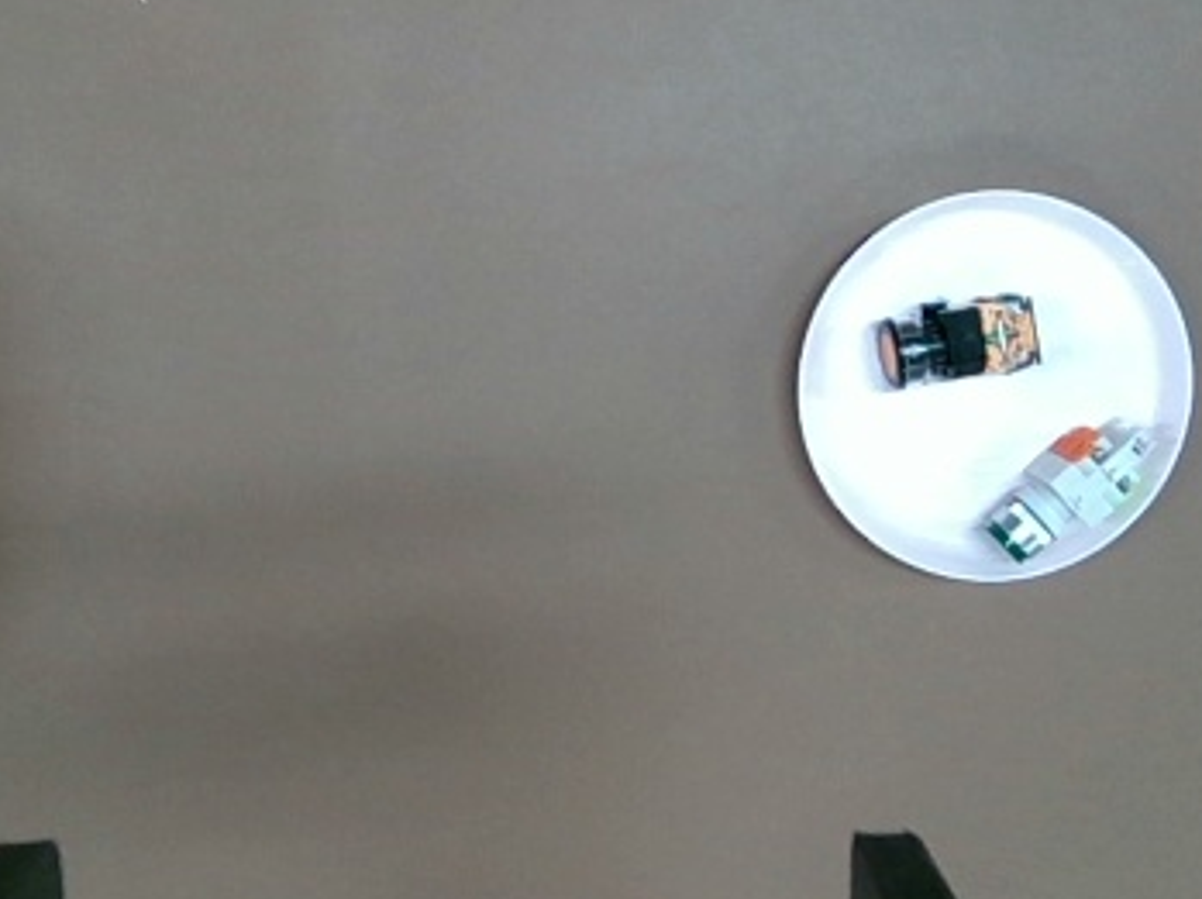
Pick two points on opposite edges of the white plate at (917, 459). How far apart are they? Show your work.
Actual size ≈ 18.4 cm
Opposite edges: (856, 526), (1134, 248)
Apparent size = √((1134 − 856)² + (526 − 248)²) = 393 px
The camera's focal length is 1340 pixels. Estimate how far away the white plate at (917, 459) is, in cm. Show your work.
Distance from the camera = focal length × actual size ÷ apparent size = 1340 × 18.4 ÷ 393 = 62.7 cm
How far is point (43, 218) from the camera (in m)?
0.647
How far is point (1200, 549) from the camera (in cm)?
64.7
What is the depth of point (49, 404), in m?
0.655
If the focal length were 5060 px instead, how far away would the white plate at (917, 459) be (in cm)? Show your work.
Distance from the camera = focal length × actual size ÷ apparent size = 5060 × 18.4 ÷ 393 = 236.9 cm
